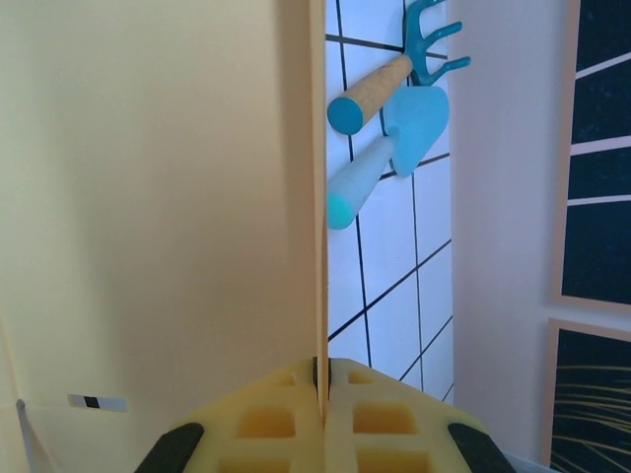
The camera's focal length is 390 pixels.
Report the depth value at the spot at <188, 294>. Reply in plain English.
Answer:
Looking through the camera, the spot at <188, 294> is about 15.3 centimetres away.
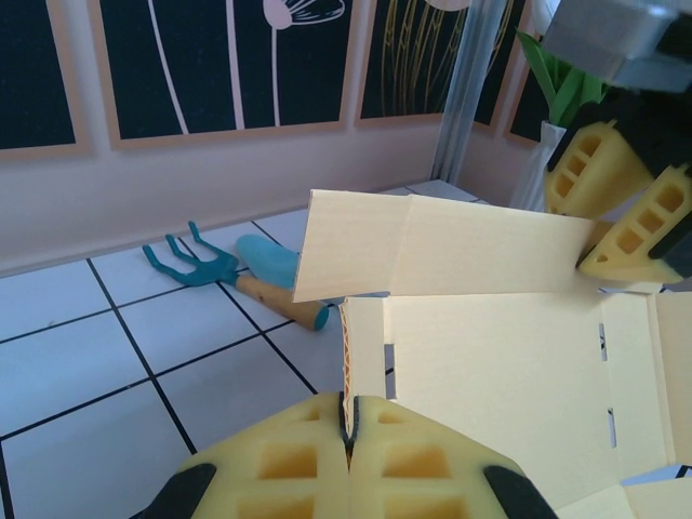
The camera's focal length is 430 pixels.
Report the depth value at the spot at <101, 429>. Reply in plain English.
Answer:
Looking through the camera, the spot at <101, 429> is about 29.4 centimetres away.
